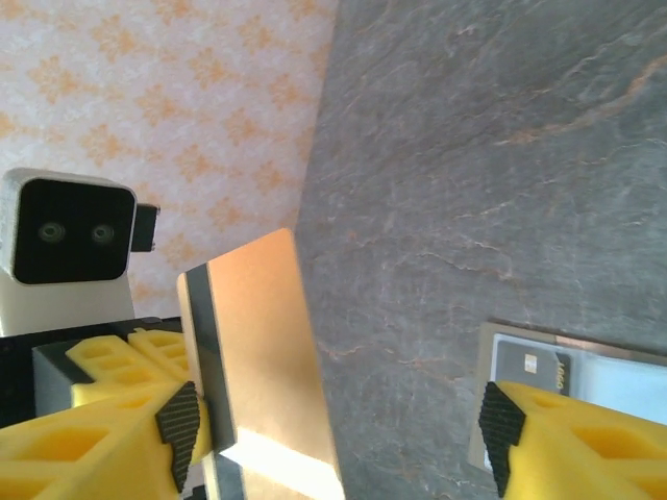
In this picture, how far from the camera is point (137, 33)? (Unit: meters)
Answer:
0.55 meters
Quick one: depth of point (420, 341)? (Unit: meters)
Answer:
0.37 meters
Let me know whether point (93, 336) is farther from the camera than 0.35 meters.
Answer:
no
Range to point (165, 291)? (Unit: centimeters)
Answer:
64 centimeters
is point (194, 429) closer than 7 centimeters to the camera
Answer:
no
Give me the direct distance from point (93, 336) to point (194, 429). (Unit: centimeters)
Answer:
9 centimeters
